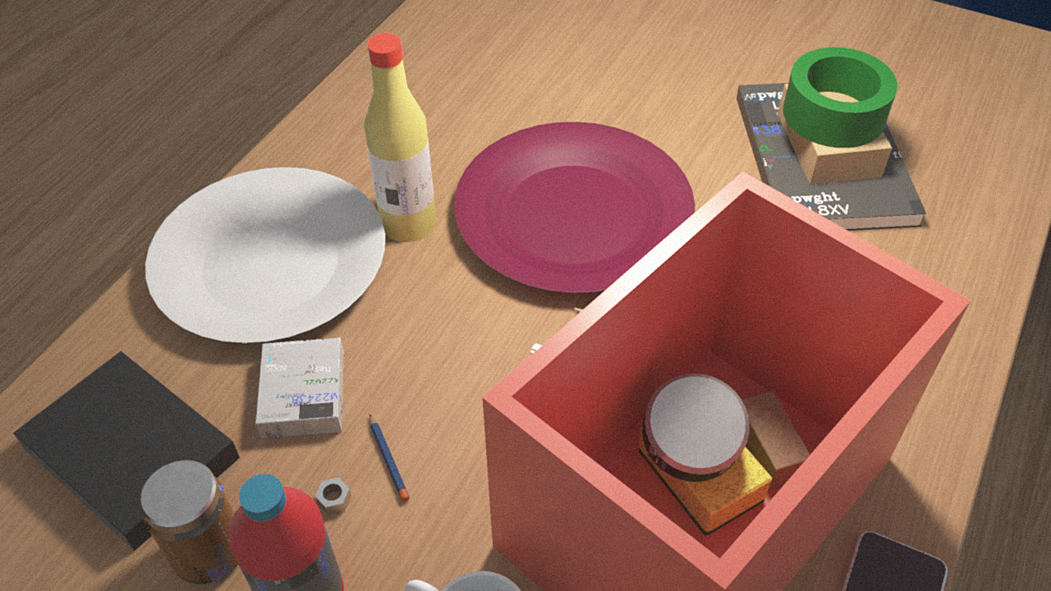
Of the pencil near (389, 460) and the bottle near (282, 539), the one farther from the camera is the pencil.
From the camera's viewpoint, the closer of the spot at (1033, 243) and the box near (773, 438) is the box near (773, 438).
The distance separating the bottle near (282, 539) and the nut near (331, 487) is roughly 16.9cm.
